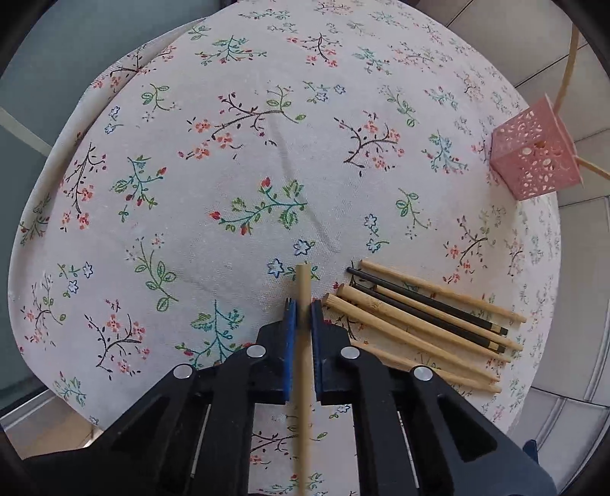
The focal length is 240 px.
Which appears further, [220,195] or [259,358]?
[220,195]

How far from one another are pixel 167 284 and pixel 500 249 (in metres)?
0.279

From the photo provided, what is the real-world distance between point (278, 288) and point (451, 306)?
13.4 centimetres

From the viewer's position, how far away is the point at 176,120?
12.3 cm

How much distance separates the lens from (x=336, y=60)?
0.151 metres

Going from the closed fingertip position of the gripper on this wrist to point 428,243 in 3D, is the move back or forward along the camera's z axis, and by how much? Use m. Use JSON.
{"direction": "forward", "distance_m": 0.022}

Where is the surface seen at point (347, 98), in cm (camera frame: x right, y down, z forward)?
(3.2, -11.4, 14.9)

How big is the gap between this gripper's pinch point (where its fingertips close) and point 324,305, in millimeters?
12

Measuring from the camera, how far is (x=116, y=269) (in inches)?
4.31

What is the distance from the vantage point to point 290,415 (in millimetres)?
124

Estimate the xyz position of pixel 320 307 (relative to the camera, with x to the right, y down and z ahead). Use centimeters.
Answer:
(0.8, 2.9, 11.6)

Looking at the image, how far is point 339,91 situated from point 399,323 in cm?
17.3

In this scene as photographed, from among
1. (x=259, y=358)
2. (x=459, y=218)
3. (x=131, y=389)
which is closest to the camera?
(x=259, y=358)

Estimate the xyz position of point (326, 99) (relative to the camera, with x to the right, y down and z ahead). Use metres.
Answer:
(0.015, -0.109, 0.145)

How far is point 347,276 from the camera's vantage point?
13.9 centimetres

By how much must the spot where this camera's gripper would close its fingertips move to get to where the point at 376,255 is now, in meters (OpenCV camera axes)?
(0.045, -0.031, 0.013)

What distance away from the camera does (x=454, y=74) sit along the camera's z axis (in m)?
0.186

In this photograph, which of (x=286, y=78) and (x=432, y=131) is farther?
(x=432, y=131)

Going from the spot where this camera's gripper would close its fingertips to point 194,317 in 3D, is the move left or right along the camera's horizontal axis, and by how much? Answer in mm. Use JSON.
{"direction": "left", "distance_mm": 62}

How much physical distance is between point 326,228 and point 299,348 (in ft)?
0.235

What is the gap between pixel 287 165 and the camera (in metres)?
0.136

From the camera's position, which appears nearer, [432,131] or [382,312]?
[382,312]

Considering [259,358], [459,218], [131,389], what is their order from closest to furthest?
1. [259,358]
2. [131,389]
3. [459,218]

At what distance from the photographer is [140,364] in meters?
0.107

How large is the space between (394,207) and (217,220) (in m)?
0.113

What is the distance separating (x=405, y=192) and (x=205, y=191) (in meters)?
0.131

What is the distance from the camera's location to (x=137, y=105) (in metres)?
0.115
